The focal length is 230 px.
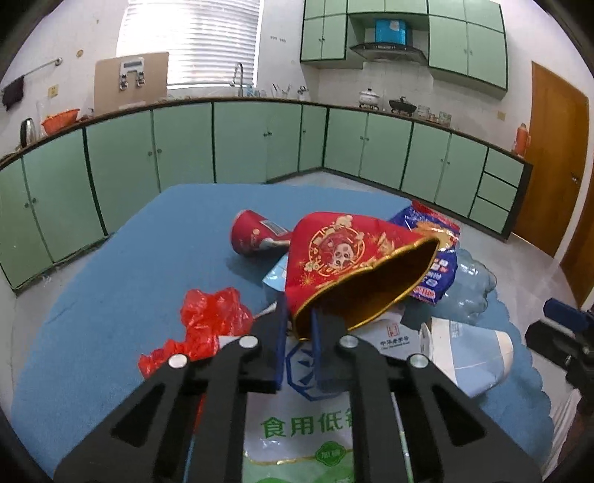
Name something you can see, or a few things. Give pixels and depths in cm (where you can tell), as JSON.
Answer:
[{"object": "wooden door", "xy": [553, 160]}, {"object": "white salt bag", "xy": [297, 420], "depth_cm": 9.0}, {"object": "red cup", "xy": [256, 236], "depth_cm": 22.4}, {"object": "crumpled red plastic bag", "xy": [208, 320], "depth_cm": 12.4}]

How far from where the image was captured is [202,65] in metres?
1.403

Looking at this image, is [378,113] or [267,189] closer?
[267,189]

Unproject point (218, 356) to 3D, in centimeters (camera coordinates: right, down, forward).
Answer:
(-2.8, 3.9, 6.9)

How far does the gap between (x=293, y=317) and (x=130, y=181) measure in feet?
4.695

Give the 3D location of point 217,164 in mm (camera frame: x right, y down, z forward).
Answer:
(-579, -569, 1490)

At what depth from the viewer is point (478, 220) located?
1561 mm

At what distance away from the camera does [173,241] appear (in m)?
0.279

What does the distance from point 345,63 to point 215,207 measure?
2.670 meters

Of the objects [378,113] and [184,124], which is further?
[378,113]

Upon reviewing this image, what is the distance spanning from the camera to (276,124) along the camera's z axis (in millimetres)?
1727

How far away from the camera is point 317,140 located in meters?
2.243

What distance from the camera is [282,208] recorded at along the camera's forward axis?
37.7 cm

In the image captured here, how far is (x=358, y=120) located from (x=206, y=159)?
1.500 m

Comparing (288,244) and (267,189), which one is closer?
(288,244)

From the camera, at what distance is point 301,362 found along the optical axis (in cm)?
10.7

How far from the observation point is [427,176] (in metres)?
1.765

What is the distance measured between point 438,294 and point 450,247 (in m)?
0.068
